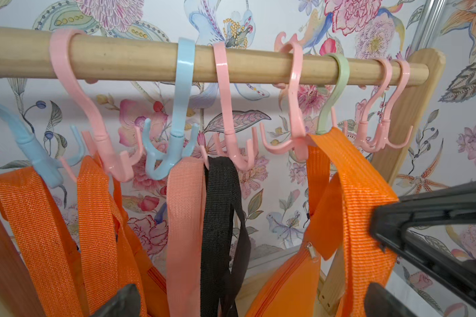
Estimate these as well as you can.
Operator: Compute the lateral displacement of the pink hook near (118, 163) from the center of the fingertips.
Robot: 0.119 m to the left, more or less.
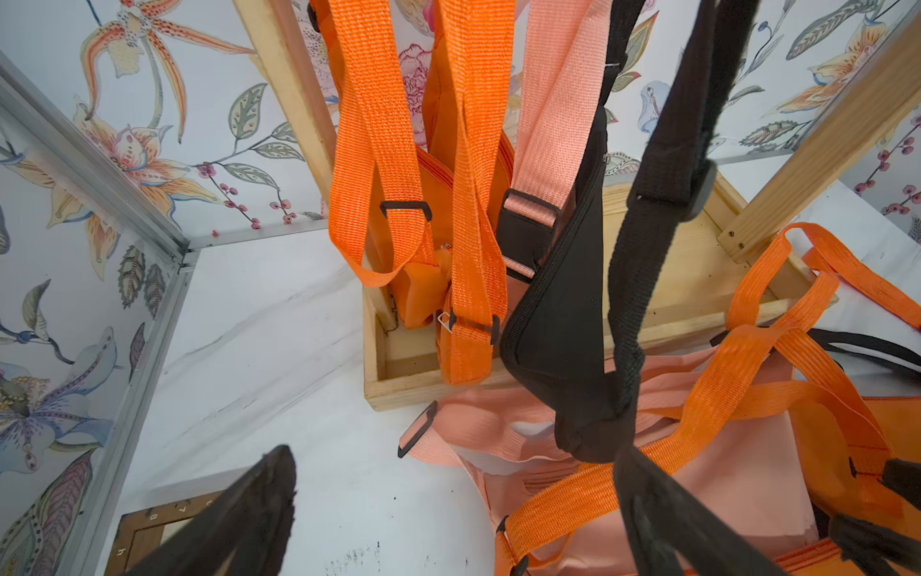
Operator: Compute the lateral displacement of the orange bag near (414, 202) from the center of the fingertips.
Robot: 0.024 m to the left, more or less.
